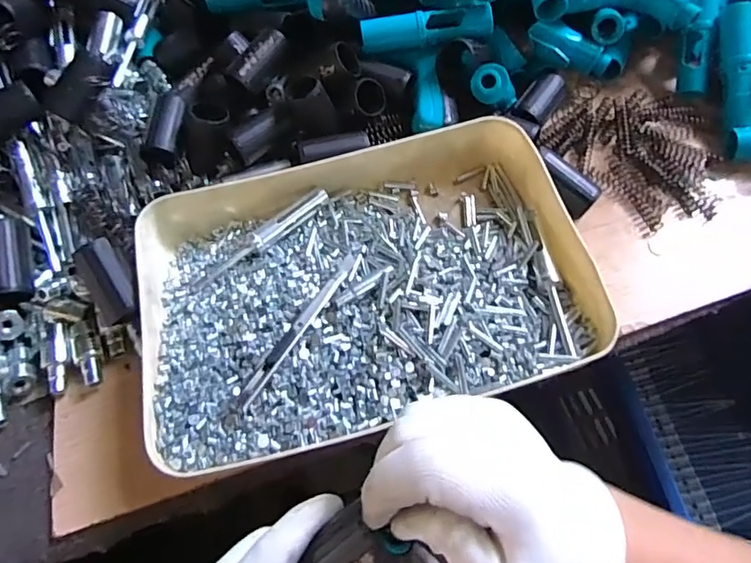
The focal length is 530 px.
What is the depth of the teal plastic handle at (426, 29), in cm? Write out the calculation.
Opposite edges: (361, 40), (493, 19)
Physical span ≈ 12.2 cm
Span in pixels = √((493 - 361)² + (40 - 19)²) = 134 px
Distance = focal length · physical span / span in pixels = 530 · 12.2 / 134 = 48.3 cm
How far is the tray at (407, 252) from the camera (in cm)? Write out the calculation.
Opposite edges: (142, 404), (604, 282)
Physical span ≈ 37.3 cm
Span in pixels = √((604 - 142)² + (404 - 282)²) = 478 px
Distance = focal length · physical span / span in pixels = 530 · 37.3 / 478 = 41.4 cm
